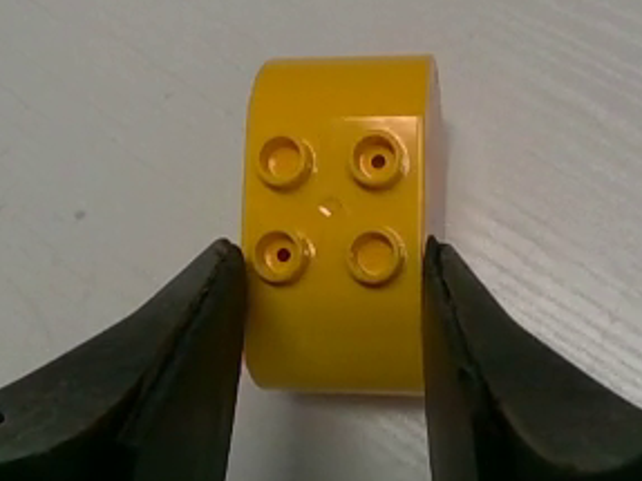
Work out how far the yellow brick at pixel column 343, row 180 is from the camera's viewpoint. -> About 14.7 cm.
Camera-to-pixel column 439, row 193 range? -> About 17.5 cm.
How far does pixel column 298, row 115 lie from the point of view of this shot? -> About 15.1 cm.
